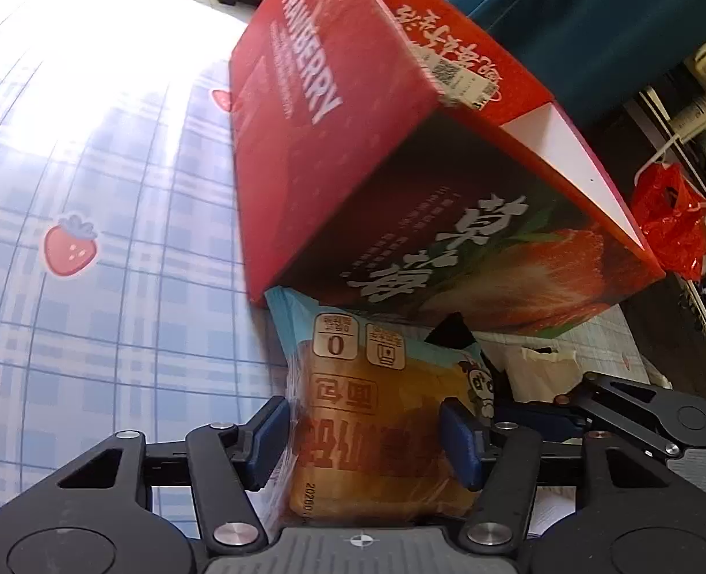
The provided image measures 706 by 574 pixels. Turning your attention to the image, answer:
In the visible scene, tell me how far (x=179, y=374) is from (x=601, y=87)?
614 millimetres

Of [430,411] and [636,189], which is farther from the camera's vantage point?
[636,189]

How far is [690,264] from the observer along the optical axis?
46.4 centimetres

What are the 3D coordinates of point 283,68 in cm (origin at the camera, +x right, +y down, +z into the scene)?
(-3.7, -11.5, 20.4)

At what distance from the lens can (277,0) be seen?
239 mm

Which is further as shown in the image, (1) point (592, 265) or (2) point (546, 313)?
(2) point (546, 313)

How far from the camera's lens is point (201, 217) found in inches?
8.09

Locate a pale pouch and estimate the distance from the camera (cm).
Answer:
(537, 371), 26.3 cm

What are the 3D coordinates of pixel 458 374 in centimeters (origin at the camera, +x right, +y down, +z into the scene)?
(4.4, 3.6, 17.1)

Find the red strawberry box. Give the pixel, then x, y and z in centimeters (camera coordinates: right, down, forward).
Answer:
(370, 159), at (0.6, -4.1, 13.4)

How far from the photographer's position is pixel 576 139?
375 mm

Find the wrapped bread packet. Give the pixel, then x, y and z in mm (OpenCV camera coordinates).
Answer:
(370, 424), at (6, 46, 141)

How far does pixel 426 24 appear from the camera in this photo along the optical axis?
0.994 ft

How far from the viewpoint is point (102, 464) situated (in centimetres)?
7.8

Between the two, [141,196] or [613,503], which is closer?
[613,503]

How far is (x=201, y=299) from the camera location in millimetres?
183

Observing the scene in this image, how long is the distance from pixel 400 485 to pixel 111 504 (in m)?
0.105

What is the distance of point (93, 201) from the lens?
0.170 metres

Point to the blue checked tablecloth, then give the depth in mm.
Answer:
(54,193), 158 mm

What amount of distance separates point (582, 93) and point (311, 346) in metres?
0.565

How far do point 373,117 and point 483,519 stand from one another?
122 mm
